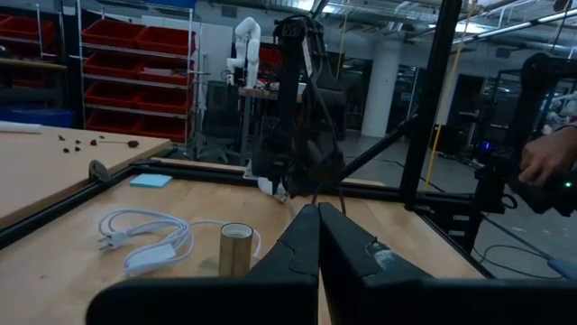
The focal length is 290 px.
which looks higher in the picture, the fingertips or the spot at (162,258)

In the picture, the fingertips appear higher than the spot at (162,258).

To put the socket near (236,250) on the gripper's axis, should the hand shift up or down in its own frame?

Move the gripper down.

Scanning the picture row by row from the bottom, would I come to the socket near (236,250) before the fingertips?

Yes.

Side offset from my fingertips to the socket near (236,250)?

Estimate: 8.0 cm to the left.

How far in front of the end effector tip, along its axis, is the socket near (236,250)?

Approximately 21.7 cm.

